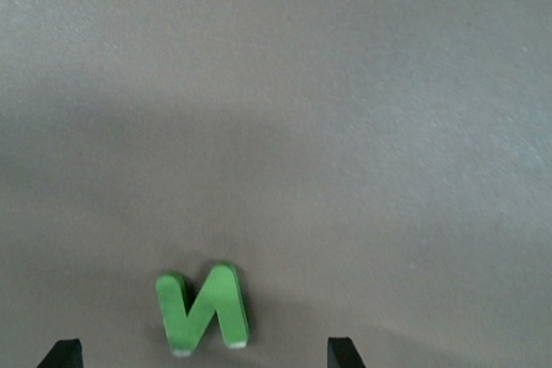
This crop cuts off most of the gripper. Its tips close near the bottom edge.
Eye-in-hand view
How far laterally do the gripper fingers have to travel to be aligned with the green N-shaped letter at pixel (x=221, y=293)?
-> right 6 millimetres
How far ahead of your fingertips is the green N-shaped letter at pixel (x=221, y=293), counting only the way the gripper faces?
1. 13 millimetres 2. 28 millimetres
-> 1
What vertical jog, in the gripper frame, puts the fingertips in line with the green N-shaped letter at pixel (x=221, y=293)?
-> up 16 millimetres
